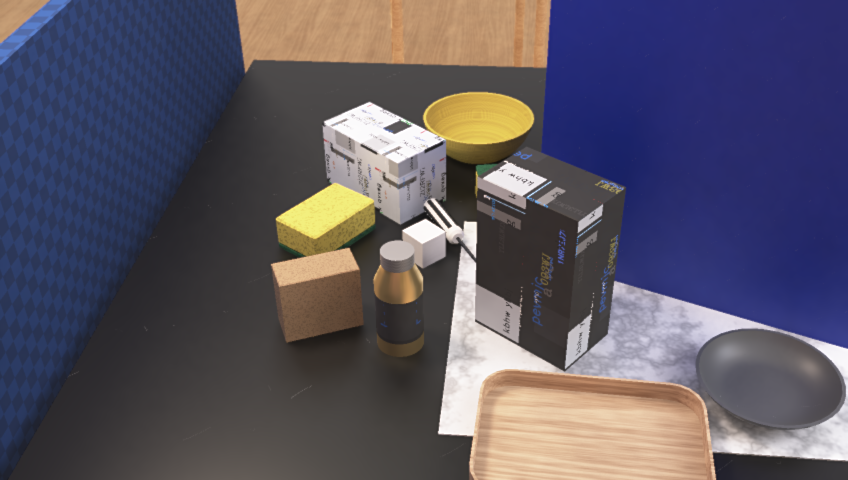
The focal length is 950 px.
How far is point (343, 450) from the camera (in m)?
0.770
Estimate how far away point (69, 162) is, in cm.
87.2
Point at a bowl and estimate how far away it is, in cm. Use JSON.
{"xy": [770, 379], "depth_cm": 82.1}
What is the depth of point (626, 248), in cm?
91.8
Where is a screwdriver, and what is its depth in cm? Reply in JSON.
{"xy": [446, 223], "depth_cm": 100.1}
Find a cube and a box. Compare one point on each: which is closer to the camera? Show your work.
Cube: at (426, 242), depth ≈ 95.5 cm
Box: at (318, 294), depth ≈ 86.0 cm
Depths: 86.0 < 95.5
Closer to the camera: box
